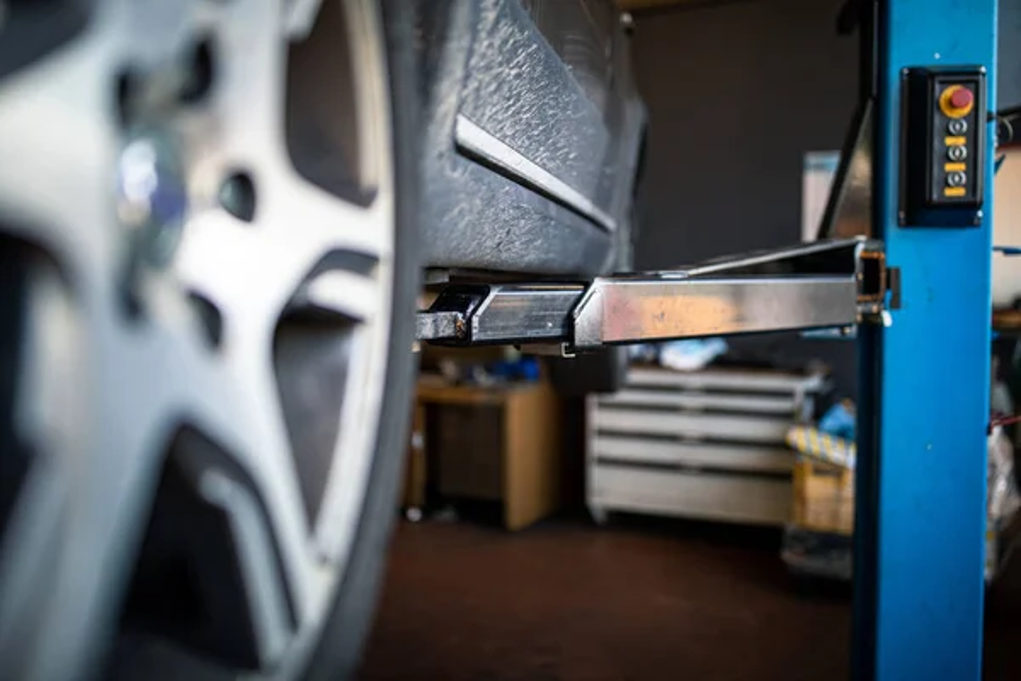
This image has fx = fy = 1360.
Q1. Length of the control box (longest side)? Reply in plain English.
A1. The real-world length of the control box comes to approximately 0.28 m.

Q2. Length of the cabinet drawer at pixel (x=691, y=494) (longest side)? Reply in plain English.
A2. The real-world length of the cabinet drawer at pixel (x=691, y=494) comes to approximately 0.72 m.

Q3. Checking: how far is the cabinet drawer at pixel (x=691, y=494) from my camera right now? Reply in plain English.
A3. The range from the camera to the cabinet drawer at pixel (x=691, y=494) is 4.92 m.

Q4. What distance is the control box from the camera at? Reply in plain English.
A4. Looking through the camera, the control box is about 2.46 m away.

